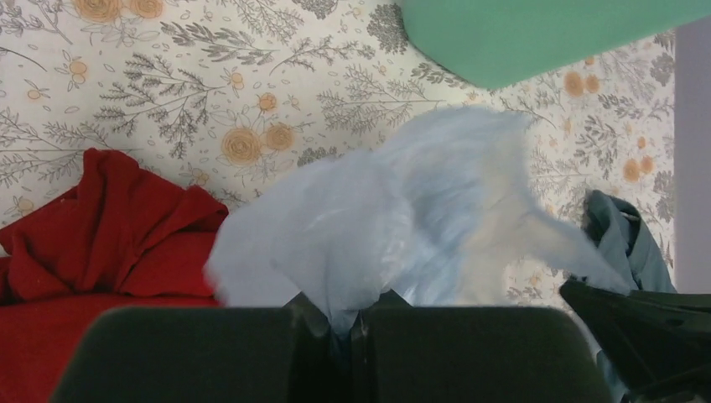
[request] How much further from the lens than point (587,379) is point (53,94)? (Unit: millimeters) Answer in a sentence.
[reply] It's 288 mm deeper.
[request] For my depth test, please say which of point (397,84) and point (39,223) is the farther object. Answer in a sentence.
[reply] Point (397,84) is deeper.
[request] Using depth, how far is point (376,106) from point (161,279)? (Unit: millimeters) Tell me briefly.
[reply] Estimated: 290 mm.
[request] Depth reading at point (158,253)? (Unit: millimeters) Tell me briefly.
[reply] 313 mm.
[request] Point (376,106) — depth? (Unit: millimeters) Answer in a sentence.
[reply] The depth is 427 mm.
